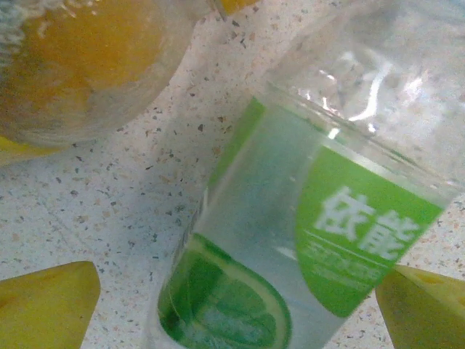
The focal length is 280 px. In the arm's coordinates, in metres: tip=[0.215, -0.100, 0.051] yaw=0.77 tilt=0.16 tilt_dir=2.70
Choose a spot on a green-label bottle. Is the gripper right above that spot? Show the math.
Green-label bottle: pixel (290, 247)
Where the gripper would land: (236, 278)
Error right in the picture ≈ 0.014 m
Error up in the picture ≈ 0.023 m
Picture right, in the arm's axes = (cos(yaw), sin(yaw)) = (cos(0.77), sin(0.77)) = (0.718, 0.696)
Picture up, in the arm's axes = (-sin(yaw), cos(yaw)) = (-0.696, 0.718)
Move = error right × picture right + error up × picture up = 0.014 × (0.718, 0.696) + 0.023 × (-0.696, 0.718) = (-0.006, 0.026) m
Target = tip + move = (0.215, -0.100) + (-0.006, 0.026) = (0.209, -0.074) m
Length of the move = √((-0.006)² + 0.026²) = 0.027 m
Lined up (within 0.02 m)? 0.027 ≥ 0.02, so no
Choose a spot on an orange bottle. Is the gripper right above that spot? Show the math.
Orange bottle: pixel (86, 65)
Where the gripper would land: (236, 278)
Error right in the picture ≈ -0.037 m
Error up in the picture ≈ 0.065 m
Picture right, in the arm's axes = (cos(yaw), sin(yaw)) = (cos(0.77), sin(0.77)) = (0.718, 0.696)
Picture up, in the arm's axes = (-sin(yaw), cos(yaw)) = (-0.696, 0.718)
Move = error right × picture right + error up × picture up = -0.037 × (0.718, 0.696) + 0.065 × (-0.696, 0.718) = (-0.072, 0.021) m
Target = tip + move = (0.215, -0.100) + (-0.072, 0.021) = (0.143, -0.079) m
Length of the move = √((-0.072)² + 0.021²) = 0.075 m
Lined up (within 0.02 m)? 0.075 ≥ 0.02, so no
